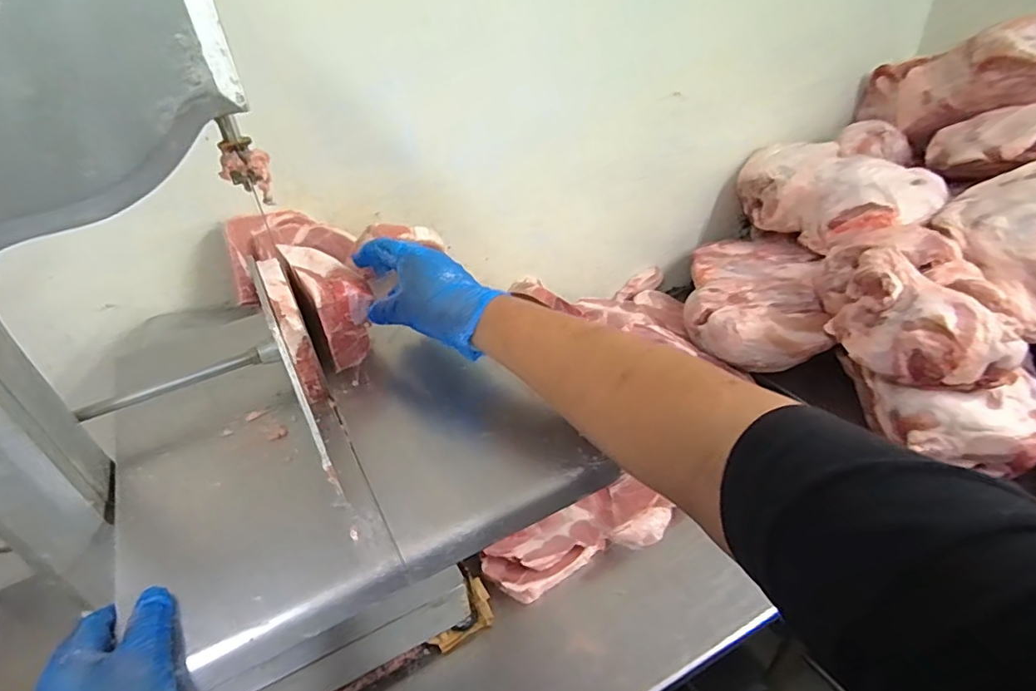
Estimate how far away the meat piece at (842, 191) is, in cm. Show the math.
Endpoints: (741, 166), (930, 219)
True span ≈ 36.3 cm
Span in pixels = √((930 − 741)² + (219 − 166)²) = 196 px
Focal length ≈ 550 px
Distance = focal length × true span / span in pixels = 550 × 36.3 / 196 = 101.9 cm
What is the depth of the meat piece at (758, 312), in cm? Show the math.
Endpoints: (684, 316), (828, 316)
True span ≈ 26.9 cm
Span in pixels = 828 − 684 = 144 px
Distance = focal length × true span / span in pixels = 550 × 26.9 / 144 = 102.7 cm
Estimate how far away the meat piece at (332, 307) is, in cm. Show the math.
Endpoints: (296, 245), (354, 367)
True span ≈ 13.9 cm
Span in pixels = √((354 − 296)² + (367 − 245)²) = 135 px
Distance = focal length × true span / span in pixels = 550 × 13.9 / 135 = 56.6 cm
